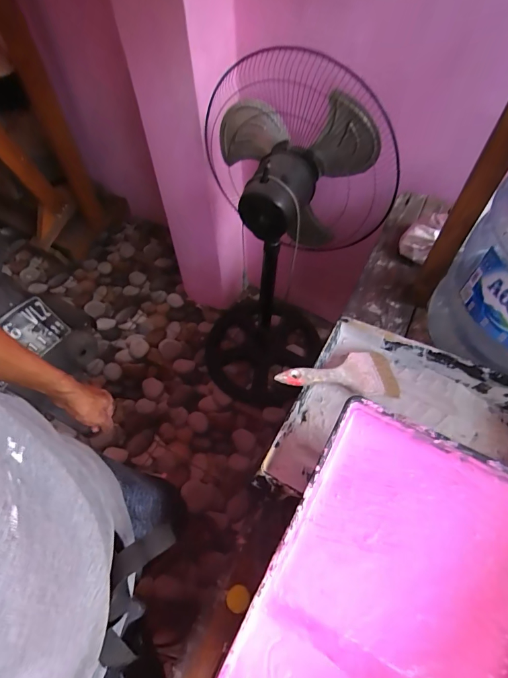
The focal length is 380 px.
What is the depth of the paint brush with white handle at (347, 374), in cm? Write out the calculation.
Edge pixels: (274, 376), (399, 384)
Physical span ≈ 18.5 cm
Apparent span = sqrt((399 - 274)^2 + (384 - 376)^2) = 125 px
Depth = focal length * physical span / apparent span = 380 * 18.5 / 125 = 56.2 cm
